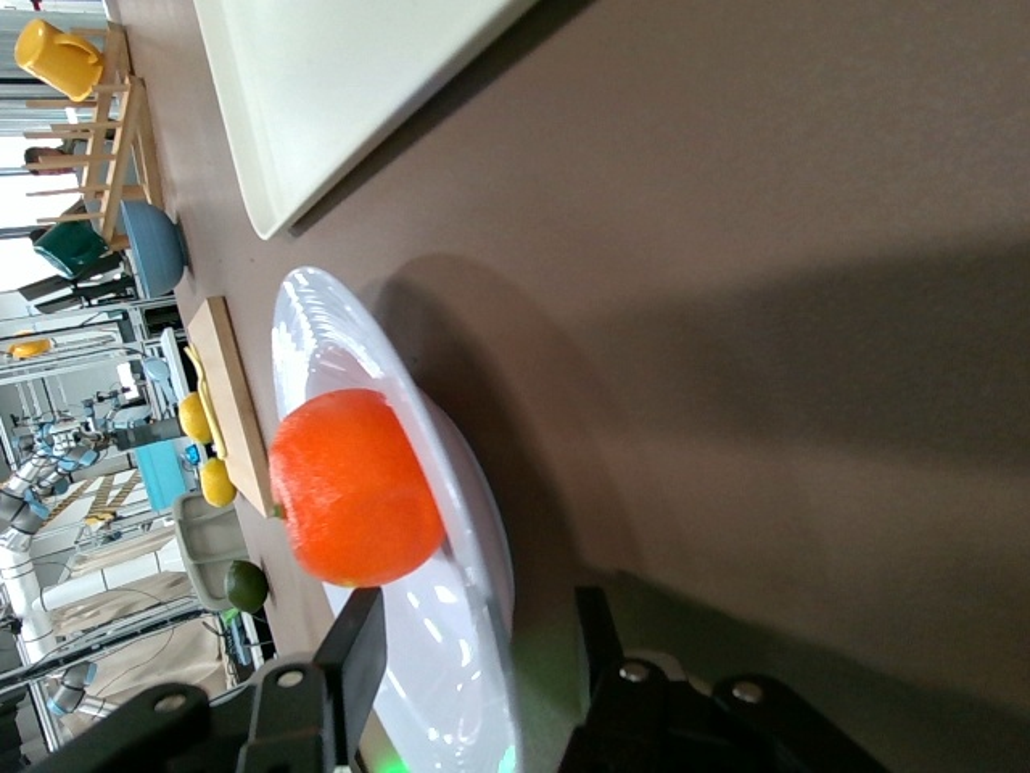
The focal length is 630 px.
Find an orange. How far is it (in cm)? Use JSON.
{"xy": [356, 503], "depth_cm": 18.5}
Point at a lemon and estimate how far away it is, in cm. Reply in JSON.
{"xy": [190, 409], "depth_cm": 97.9}
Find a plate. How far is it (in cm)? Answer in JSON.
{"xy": [444, 701], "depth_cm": 24.2}
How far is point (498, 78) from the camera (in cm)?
15.6
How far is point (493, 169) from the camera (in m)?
0.168
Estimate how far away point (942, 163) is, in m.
0.081
